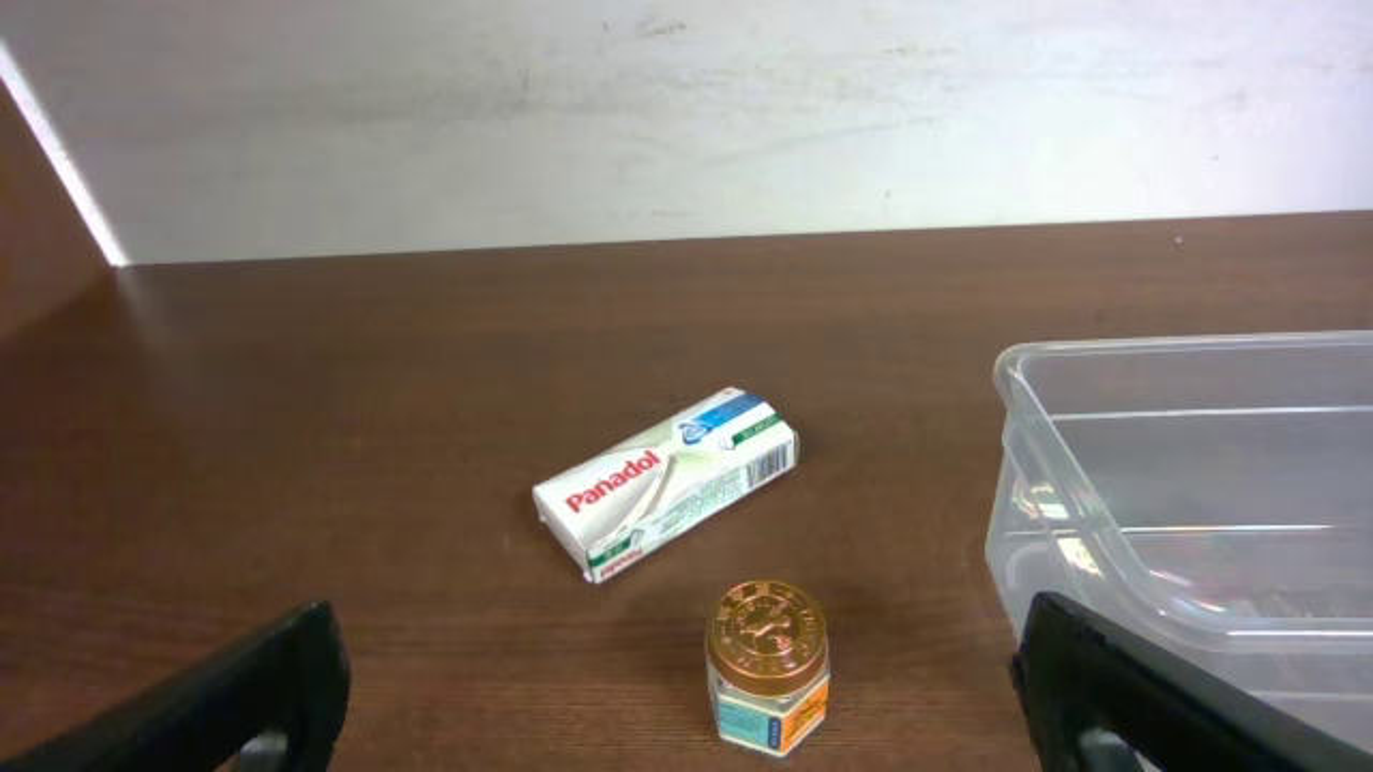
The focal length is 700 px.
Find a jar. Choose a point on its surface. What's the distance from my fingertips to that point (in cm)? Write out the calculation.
Where the fingertips would meet: pixel (682, 634), depth: about 9.5 cm
Jar: pixel (764, 633), depth: about 22.4 cm
Ahead = object depth - fingertip depth = 22.4 - 9.5 = 12.9 cm
Right of the fingertips: about 2.5 cm
Down from the fingertips: about 4.5 cm
Straight-line distance = sqrt(ahead^2 + right^2 + down^2) = sqrt(12.9^2 + 2.5^2 + 4.5^2) = 13.9 cm
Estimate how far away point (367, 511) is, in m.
0.357
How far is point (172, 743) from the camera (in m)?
0.064
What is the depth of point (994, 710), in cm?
25.1
